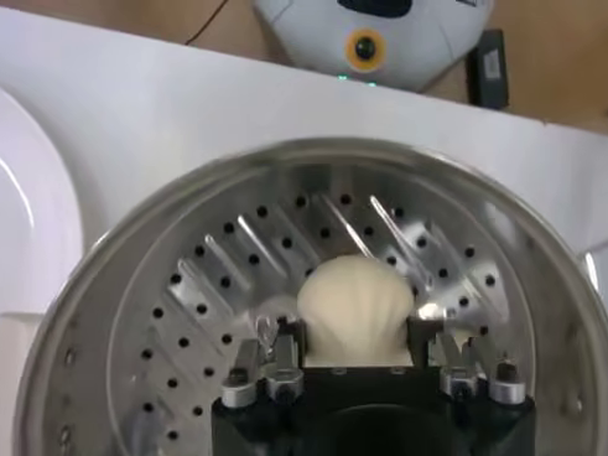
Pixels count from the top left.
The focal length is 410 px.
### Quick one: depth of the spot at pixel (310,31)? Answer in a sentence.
The depth is 87.3 centimeters.

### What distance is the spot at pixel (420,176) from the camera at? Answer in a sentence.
Its depth is about 24.8 centimeters.

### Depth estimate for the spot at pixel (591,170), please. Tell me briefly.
Roughly 40.3 centimeters.

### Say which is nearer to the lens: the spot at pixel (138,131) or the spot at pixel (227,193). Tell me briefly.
The spot at pixel (227,193).

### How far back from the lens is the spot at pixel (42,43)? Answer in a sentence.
The depth is 39.2 centimeters.

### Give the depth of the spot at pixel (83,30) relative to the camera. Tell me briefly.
Close to 39.1 centimeters.

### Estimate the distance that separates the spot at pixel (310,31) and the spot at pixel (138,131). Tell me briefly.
approx 60.0 centimeters

